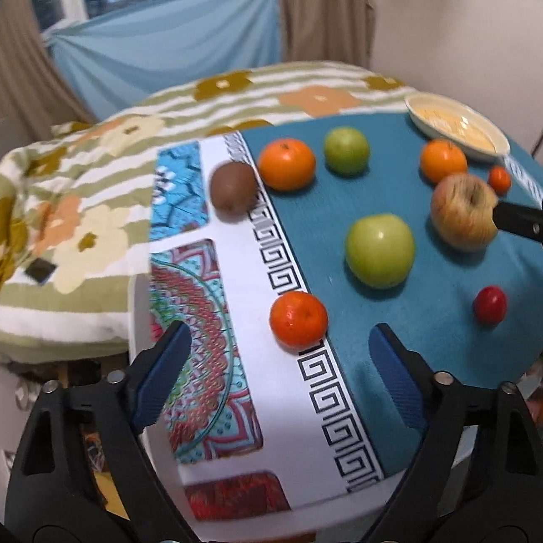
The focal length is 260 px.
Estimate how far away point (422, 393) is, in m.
0.06
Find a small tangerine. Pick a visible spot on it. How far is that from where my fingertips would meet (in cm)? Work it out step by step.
Where the fingertips would meet: pixel (281, 322), depth ≈ 13.1 cm
Small tangerine: pixel (298, 320), depth ≈ 15.5 cm
Ahead = object depth - fingertip depth = 15.5 - 13.1 = 2.4 cm
Right of the fingertips ≈ 1.1 cm
Down from the fingertips ≈ 0.5 cm
Straight-line distance = sqrt(ahead^2 + right^2 + down^2) = sqrt(2.4^2 + 1.1^2 + 0.5^2) = 2.7 cm
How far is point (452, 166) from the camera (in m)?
0.22
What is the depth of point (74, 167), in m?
0.68
